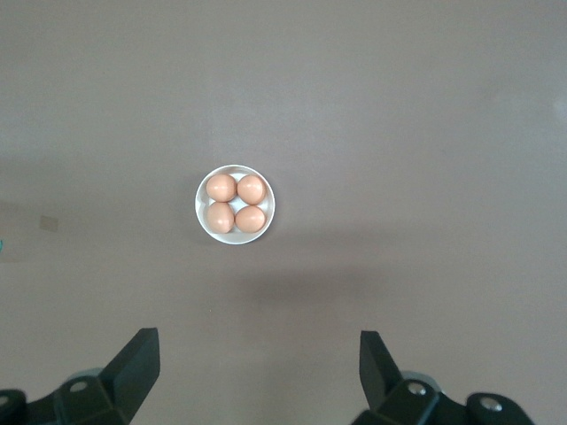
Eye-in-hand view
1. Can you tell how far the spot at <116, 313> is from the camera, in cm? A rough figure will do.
58
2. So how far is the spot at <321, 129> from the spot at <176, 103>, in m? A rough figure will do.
0.23
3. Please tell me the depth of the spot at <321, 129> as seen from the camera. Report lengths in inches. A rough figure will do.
21
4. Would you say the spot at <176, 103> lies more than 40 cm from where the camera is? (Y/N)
Y
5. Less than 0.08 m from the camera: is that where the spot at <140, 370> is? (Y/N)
N
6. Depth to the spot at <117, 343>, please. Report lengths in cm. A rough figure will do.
59
